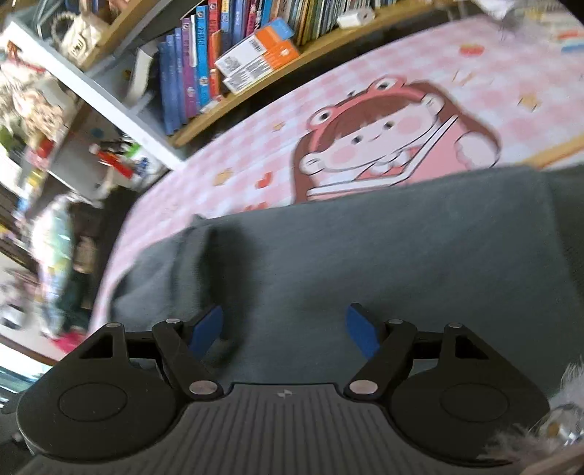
<question>Is the spot at pixel (378, 303) farther from the camera than the spot at pixel (261, 206), or is it the other way around? Tell me briefly.</question>
<answer>My answer is the spot at pixel (261, 206).</answer>
<question>Of the two, the spot at pixel (188, 221) and the spot at pixel (172, 361), which is closest to the camera? Tell me briefly.</question>
<answer>Pretty sure it's the spot at pixel (172, 361).</answer>
<question>Which is further off, the spot at pixel (356, 249) or the spot at pixel (95, 78)? Tell me briefly.</question>
<answer>The spot at pixel (95, 78) lies farther out.</answer>
<question>In this picture, how far from the camera is the spot at pixel (89, 191) (inches)? Roughly is fine. Tell me briefly.</question>
<answer>Roughly 29 in from the viewpoint.</answer>
